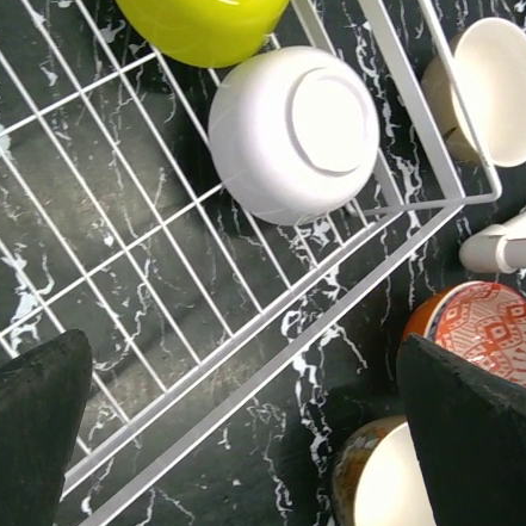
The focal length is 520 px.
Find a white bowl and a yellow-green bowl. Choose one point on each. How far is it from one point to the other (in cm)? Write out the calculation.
White bowl: pixel (292, 124), depth ≈ 27.7 cm
Yellow-green bowl: pixel (209, 24), depth ≈ 27.5 cm
Difference across the image ≈ 7.0 cm
Depth difference = 27.7 - 27.5 = 0.2 cm
Straight-line distance = √(difference across the image² + depth difference²) = √(7.0² + 0.2²) = 7.0 cm
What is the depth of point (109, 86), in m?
0.328
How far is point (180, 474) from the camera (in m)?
0.358
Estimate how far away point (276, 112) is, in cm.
27.9
